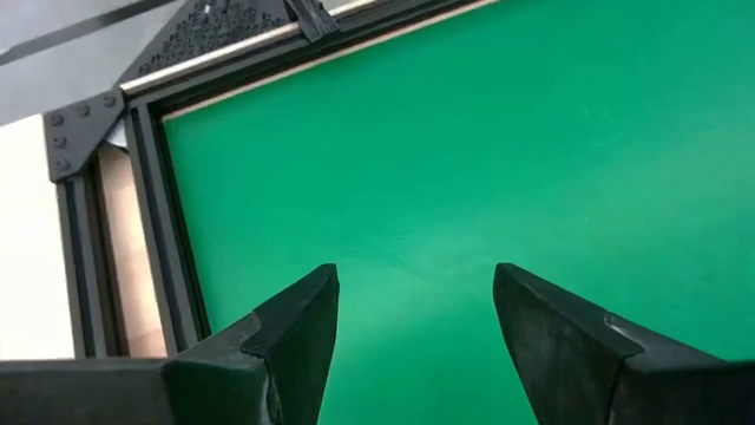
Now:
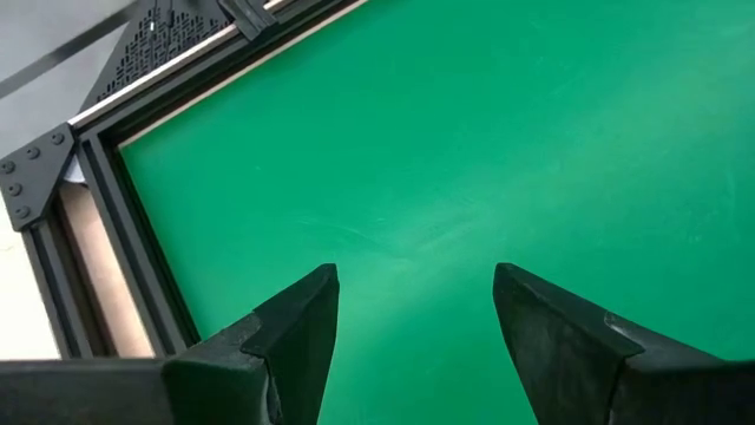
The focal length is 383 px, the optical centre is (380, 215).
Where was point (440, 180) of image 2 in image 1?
[471, 208]
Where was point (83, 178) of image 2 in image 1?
[125, 143]
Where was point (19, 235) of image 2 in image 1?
[54, 186]
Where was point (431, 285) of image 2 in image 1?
[445, 309]
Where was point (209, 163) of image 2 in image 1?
[248, 151]
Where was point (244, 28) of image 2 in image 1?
[307, 30]
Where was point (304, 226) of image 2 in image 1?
[330, 228]
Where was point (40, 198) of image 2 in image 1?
[81, 155]
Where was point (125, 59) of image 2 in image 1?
[174, 35]
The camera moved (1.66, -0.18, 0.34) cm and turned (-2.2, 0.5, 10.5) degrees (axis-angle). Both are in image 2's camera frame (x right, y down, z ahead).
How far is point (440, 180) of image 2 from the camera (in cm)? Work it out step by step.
Match in image 1: (471, 208)
Lens distortion: small
With the camera's turn undone = (471, 208) rotated by (2.2, -0.5, -10.5) degrees = (464, 177)
Shift in x = 464 - 440 = 24 px
Pixels from centre = 464 - 380 = 84 px
Depth = (focal length * move right - pixels from centre * move ahead) / shift = (383 * 1.66 - 84 * 0.34) / 24 = (635.78 - 28.56) / 24 = 607.22 / 24 = 25.3 cm
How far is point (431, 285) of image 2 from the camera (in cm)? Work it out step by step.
Match in image 1: (445, 309)
Lens distortion: small
With the camera's turn undone = (445, 309) rotated by (2.2, -0.5, -10.5) degrees = (456, 281)
Shift in x = 456 - 431 = 25 px
Pixels from centre = 456 - 380 = 76 px
Depth = (focal length * move right - pixels from centre * move ahead) / shift = (383 * 1.66 - 76 * 0.34) / 25 = (635.78 - 25.84) / 25 = 609.94 / 25 = 24.4 cm
